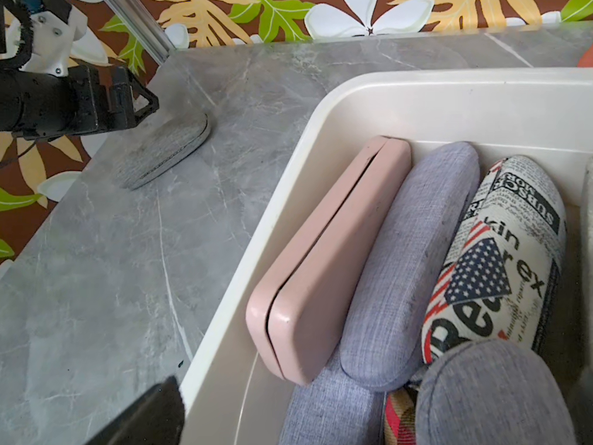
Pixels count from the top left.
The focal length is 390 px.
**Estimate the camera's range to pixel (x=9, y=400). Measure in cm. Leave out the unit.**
53.8

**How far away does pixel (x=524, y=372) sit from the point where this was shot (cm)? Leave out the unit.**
14.4

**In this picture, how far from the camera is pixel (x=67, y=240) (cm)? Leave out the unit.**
64.9

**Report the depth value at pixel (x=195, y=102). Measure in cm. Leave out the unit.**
69.2

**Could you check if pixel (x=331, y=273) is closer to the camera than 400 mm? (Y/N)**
Y.

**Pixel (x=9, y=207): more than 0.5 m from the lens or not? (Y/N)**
Y.

